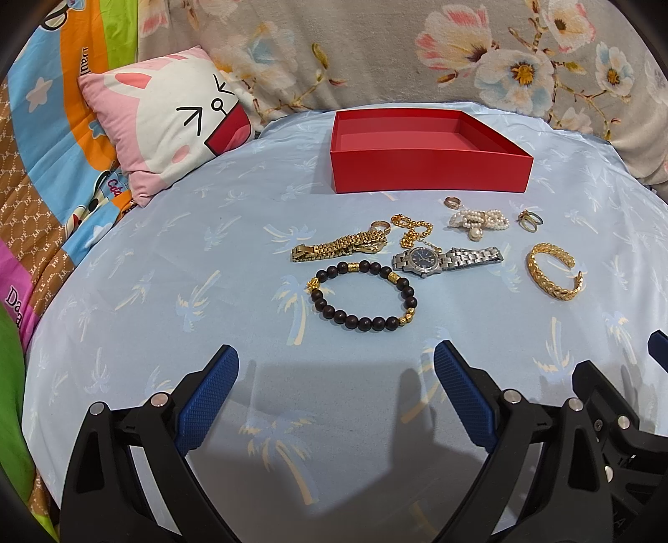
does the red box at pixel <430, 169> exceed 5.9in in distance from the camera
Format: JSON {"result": true}
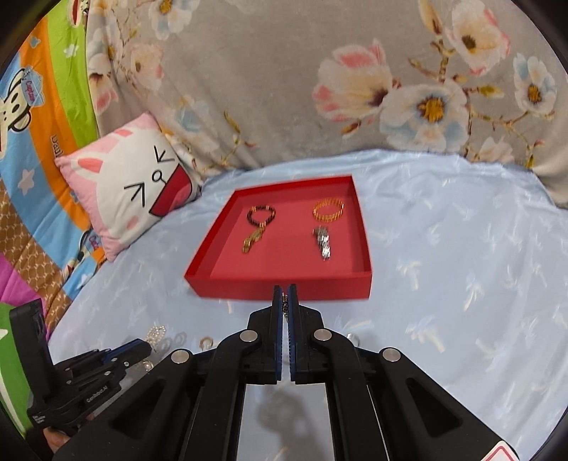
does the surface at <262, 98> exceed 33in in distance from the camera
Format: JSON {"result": false}
